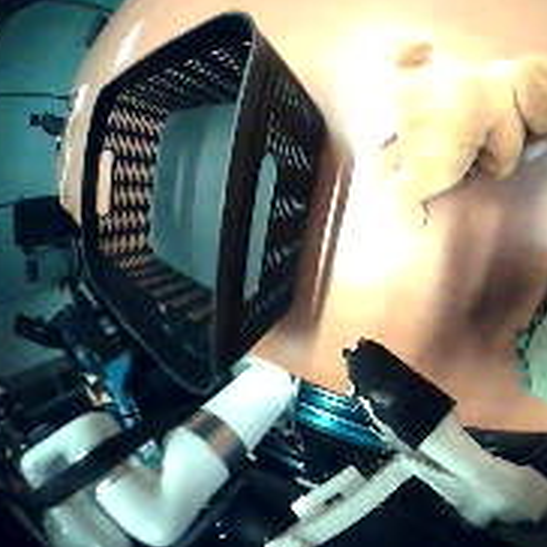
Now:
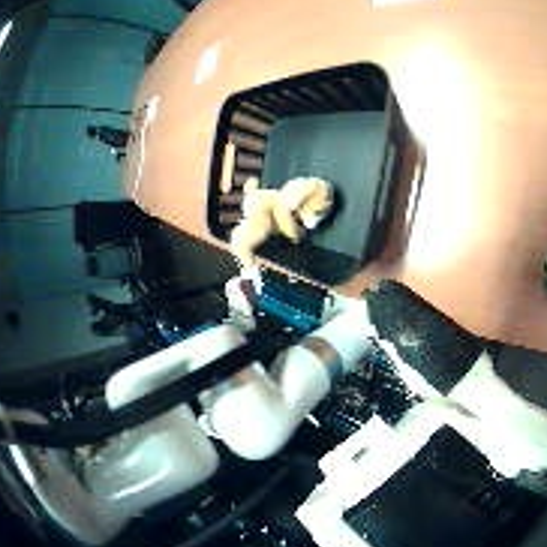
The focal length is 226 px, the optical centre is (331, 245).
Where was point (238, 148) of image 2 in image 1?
[118, 157]
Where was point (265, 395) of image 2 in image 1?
[150, 491]
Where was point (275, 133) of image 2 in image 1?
[166, 134]
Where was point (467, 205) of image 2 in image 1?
[409, 252]
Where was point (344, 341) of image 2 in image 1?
[242, 415]
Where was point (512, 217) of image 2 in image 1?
[477, 274]
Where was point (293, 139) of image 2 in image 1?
[182, 142]
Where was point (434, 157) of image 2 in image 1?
[362, 173]
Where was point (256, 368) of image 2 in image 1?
[139, 459]
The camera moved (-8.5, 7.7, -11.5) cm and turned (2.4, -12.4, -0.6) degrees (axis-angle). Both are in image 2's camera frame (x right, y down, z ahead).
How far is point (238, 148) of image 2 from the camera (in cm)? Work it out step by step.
Same point in image 1: (118, 157)
Lens distortion: too large to triangulate
Estimated depth: about 46.7 cm
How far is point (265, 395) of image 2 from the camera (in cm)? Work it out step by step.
Same point in image 1: (150, 491)
Lens distortion: too large to triangulate
Estimated depth: about 24.5 cm
